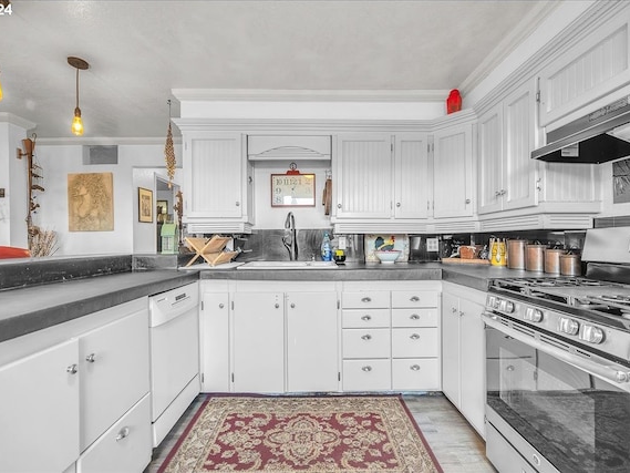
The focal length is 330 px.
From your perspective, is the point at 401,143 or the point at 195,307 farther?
the point at 401,143

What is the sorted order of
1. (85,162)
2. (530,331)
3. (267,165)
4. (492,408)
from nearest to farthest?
(530,331), (492,408), (267,165), (85,162)

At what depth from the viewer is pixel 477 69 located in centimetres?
260

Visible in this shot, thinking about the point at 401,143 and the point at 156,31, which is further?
the point at 401,143

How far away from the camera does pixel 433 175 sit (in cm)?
284

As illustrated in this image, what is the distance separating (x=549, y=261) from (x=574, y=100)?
3.08ft

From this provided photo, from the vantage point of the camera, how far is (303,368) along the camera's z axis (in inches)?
92.7

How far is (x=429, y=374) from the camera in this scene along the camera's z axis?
235 cm

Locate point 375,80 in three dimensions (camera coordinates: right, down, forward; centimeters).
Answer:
(51, -132, 278)

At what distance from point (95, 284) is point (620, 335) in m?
2.07

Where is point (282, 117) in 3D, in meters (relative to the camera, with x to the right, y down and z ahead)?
(-0.30, -1.09, 3.02)

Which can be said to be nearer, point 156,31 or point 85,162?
point 156,31

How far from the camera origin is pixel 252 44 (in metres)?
2.31

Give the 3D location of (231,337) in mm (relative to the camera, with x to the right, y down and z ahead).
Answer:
(-596, 723, 2362)

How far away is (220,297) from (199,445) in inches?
35.7

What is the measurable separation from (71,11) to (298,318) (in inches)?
95.1

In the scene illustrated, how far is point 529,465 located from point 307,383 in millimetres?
1380

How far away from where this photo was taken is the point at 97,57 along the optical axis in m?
2.52

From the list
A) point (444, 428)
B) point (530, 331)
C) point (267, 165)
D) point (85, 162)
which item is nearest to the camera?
point (530, 331)

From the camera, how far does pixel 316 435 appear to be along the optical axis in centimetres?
194

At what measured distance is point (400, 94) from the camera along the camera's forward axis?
298cm

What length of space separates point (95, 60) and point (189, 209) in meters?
1.34

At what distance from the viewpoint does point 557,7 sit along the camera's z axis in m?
1.90
